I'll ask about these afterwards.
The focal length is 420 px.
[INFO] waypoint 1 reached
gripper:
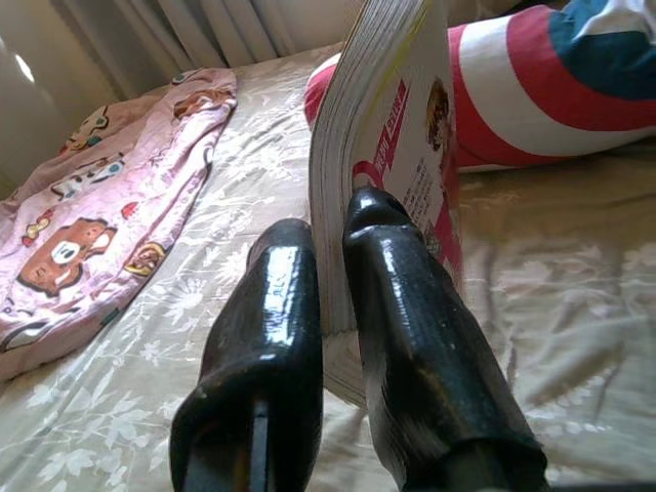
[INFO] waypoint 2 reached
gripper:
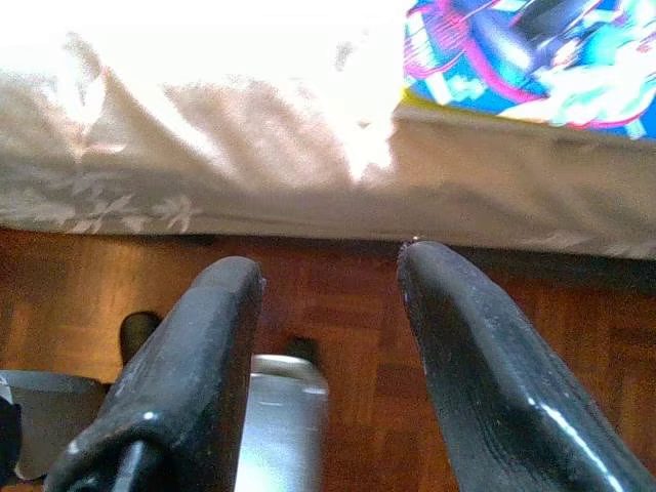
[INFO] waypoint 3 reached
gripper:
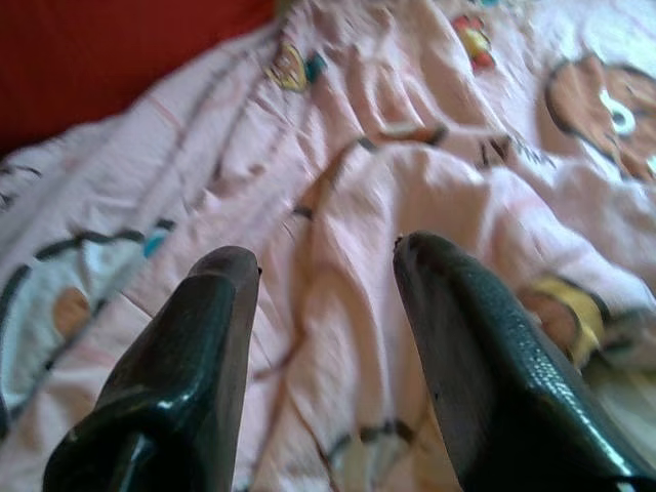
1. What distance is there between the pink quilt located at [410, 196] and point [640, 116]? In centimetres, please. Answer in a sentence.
I'd say 35.9 centimeters.
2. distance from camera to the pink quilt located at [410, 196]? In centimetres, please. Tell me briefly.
Roughly 30.1 centimeters from the viewpoint.
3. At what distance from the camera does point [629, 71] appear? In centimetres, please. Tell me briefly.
Roughly 50.7 centimeters from the viewpoint.
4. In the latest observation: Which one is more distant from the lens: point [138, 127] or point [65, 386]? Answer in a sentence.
Point [138, 127] lies farther out.
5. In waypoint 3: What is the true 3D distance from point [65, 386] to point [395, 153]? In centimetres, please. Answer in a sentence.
My estimate is 29.6 centimeters.
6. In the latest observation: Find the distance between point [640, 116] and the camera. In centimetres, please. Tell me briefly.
About 46.3 centimeters from the camera.
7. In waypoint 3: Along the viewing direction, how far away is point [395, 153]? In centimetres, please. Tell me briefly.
32.5 centimeters.
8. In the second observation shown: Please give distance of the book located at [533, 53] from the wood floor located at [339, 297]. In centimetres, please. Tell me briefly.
approx 56.2 centimeters
